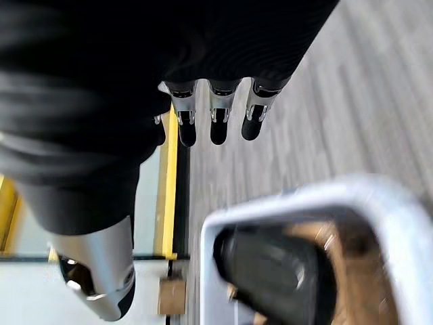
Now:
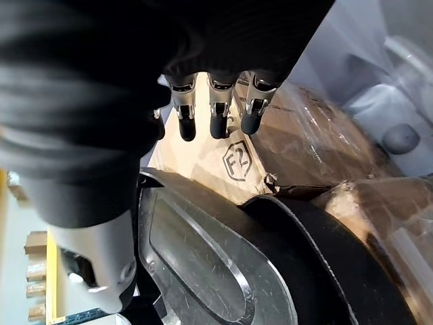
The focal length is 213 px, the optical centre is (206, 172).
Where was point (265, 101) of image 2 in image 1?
on the gripper
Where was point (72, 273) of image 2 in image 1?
on the gripper
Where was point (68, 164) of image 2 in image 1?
on the gripper
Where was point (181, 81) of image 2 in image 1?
on the gripper
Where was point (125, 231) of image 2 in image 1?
on the gripper
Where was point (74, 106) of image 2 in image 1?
on the gripper
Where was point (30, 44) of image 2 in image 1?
on the gripper
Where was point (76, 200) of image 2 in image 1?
on the gripper
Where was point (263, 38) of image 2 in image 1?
on the gripper
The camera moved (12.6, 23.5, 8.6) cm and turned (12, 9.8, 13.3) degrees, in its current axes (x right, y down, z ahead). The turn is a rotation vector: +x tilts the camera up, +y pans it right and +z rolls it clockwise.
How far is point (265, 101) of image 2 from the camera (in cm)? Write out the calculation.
In image 1: it moves with the camera, so can't triangulate
Depth by eye ≈ 12.7 cm
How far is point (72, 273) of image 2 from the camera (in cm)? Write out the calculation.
In image 1: it moves with the camera, so can't triangulate
Depth by eye ≈ 7.6 cm
